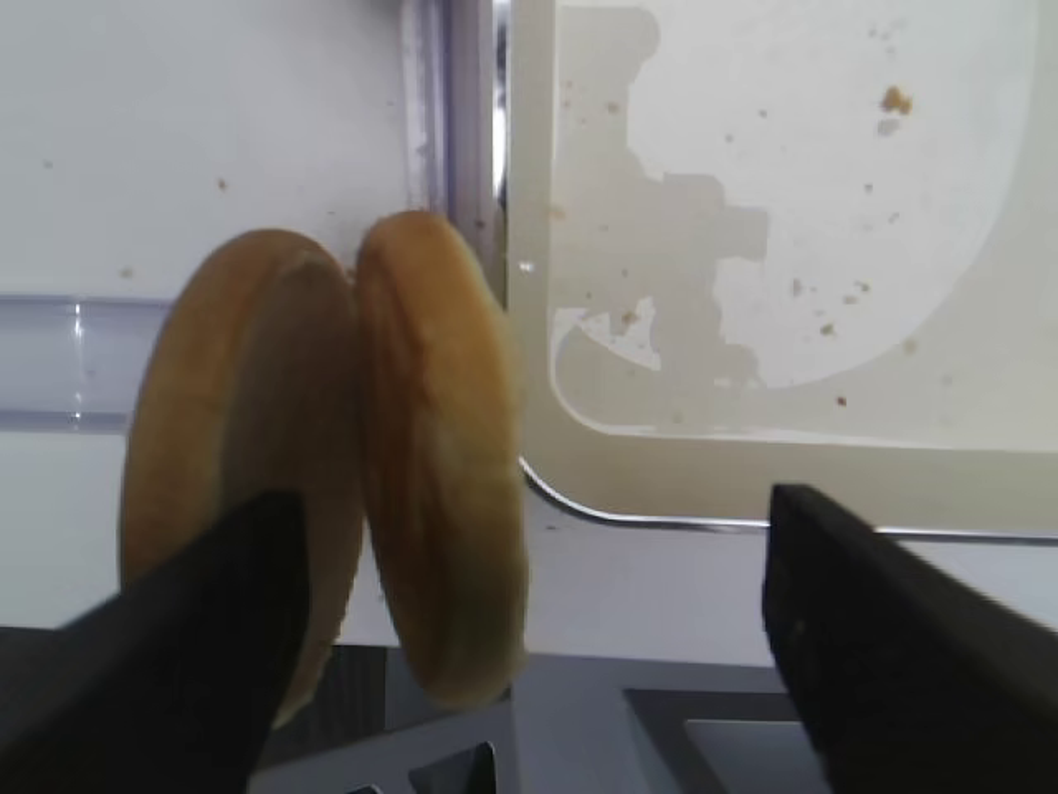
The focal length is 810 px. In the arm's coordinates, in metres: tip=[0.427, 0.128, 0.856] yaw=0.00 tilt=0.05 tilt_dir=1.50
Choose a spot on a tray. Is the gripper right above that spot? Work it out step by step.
Tray: pixel (795, 315)
Where the gripper would land: (537, 546)
Offset right in the picture ≈ 0.061 m
Offset up in the picture ≈ 0.014 m
Picture right, in the arm's axes = (cos(yaw), sin(yaw)) = (cos(0.00), sin(0.00)) = (1.000, 0.000)
Picture up, in the arm's axes = (-sin(yaw), cos(yaw)) = (0.000, 1.000)
Move = offset right × picture right + offset up × picture up = 0.061 × (1.000, 0.000) + 0.014 × (0.000, 1.000) = (0.061, 0.014) m
Goal = tip + move = (0.427, 0.128) + (0.061, 0.014) = (0.488, 0.142) m
Length of the move = √(0.061² + 0.014²) = 0.063 m
Lined up (within 0.02 m)? 0.063 ≥ 0.02, so no
